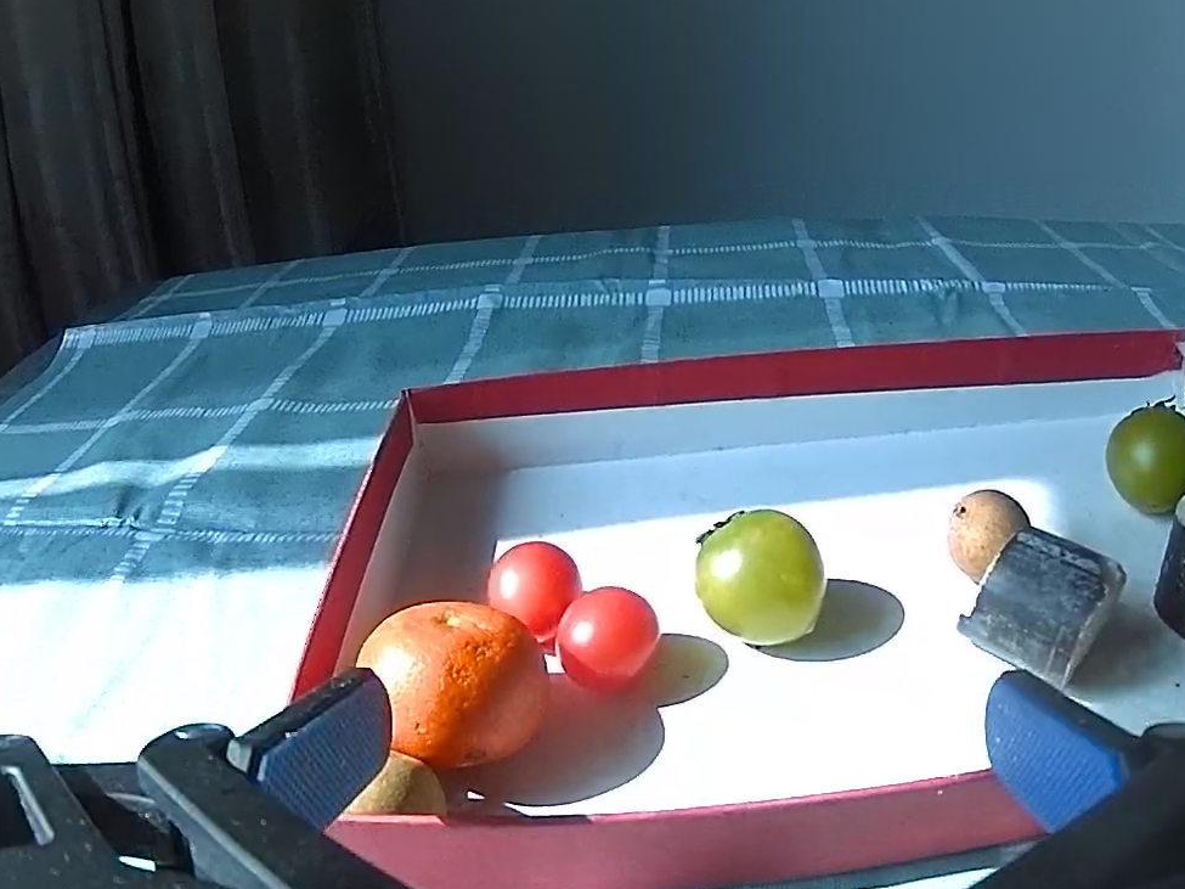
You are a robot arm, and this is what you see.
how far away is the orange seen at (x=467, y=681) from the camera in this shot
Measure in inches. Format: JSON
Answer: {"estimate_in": 7.2}
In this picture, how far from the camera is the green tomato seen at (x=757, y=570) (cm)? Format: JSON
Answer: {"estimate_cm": 22.7}
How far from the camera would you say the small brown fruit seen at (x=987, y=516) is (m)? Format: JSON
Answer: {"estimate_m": 0.245}
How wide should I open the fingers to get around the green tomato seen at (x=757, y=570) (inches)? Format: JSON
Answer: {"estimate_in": 1.3}
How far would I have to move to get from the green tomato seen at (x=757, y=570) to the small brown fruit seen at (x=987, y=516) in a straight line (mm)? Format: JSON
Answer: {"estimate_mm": 70}
